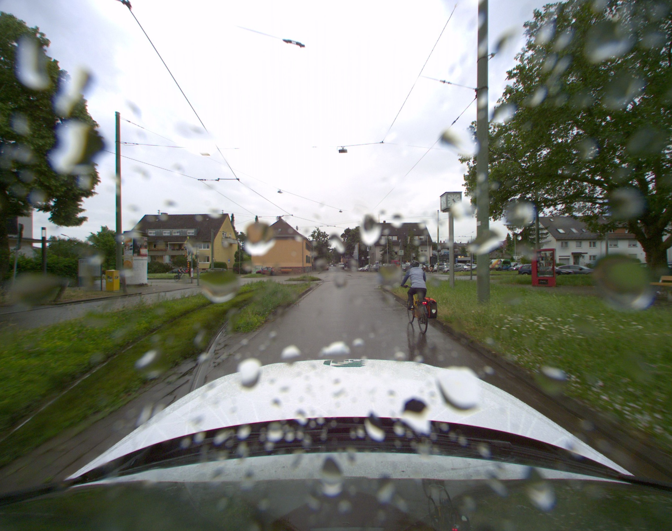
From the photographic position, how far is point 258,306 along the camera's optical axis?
796 centimetres

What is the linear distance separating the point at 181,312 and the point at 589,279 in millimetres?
20680

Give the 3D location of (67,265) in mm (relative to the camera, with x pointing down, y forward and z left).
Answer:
(108, 17669, 19183)

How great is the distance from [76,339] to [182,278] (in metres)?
28.1

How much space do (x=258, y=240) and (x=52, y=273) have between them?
104 feet

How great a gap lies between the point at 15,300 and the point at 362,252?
5869cm

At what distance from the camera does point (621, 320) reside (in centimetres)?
436

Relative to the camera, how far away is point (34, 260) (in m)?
16.2

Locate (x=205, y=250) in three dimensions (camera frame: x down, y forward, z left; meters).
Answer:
(-2.69, 51.73, 27.84)

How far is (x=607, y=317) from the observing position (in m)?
4.72

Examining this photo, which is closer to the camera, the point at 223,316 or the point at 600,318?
the point at 600,318

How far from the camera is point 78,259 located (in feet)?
60.6

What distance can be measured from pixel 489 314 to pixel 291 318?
16.3 feet

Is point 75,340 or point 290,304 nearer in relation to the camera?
point 75,340

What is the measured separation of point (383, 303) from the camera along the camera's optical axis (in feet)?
33.4

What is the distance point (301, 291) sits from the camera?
42.7ft

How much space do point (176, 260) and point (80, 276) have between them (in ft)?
124

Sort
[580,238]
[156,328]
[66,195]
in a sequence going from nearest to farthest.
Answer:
[156,328], [66,195], [580,238]

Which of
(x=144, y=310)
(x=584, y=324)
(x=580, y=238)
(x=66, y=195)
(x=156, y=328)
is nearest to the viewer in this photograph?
(x=584, y=324)

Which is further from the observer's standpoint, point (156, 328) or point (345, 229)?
point (345, 229)

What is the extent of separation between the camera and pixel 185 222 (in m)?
55.4

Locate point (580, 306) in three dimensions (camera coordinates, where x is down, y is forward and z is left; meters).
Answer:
(0.91, 5.45, -5.19)

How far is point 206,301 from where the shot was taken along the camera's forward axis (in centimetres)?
1004
